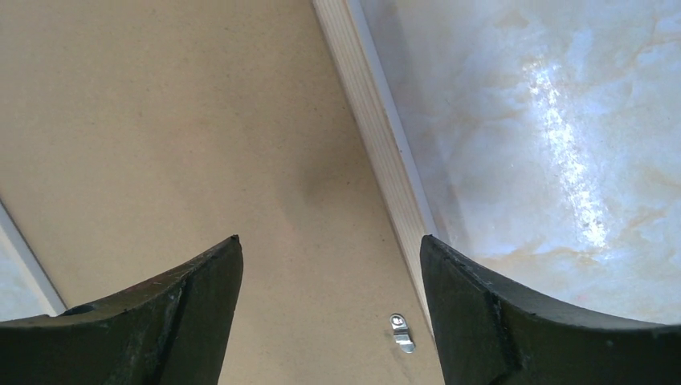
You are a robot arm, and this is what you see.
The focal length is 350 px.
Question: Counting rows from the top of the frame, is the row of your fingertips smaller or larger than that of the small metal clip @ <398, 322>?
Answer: smaller

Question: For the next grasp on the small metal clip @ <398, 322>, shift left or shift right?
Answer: right

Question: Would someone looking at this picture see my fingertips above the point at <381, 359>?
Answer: yes

